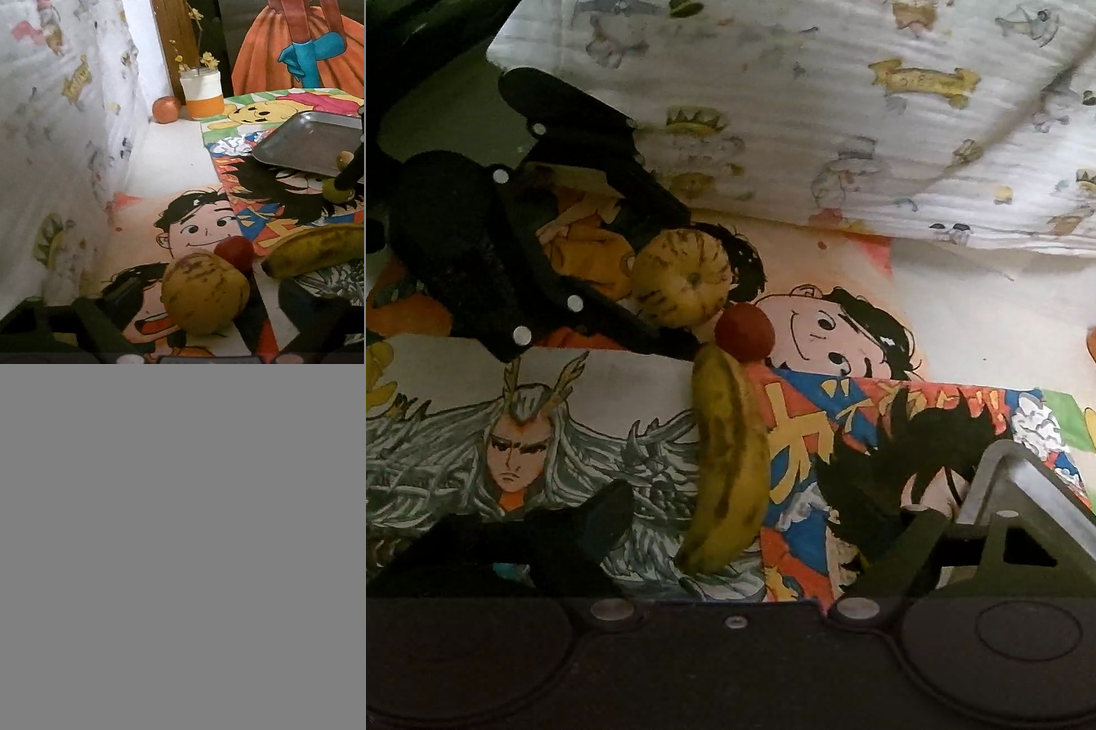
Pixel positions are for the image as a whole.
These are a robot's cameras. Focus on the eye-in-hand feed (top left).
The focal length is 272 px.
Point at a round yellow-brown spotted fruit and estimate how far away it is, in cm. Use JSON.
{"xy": [204, 295], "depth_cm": 14.3}
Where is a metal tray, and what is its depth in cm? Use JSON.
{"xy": [310, 143], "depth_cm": 36.8}
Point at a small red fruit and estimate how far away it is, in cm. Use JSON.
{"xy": [237, 250], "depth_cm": 19.3}
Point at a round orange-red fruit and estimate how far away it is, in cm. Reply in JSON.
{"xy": [166, 109], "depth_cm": 54.0}
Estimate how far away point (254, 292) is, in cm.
18.8
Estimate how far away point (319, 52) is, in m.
0.72
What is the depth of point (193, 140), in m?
0.45
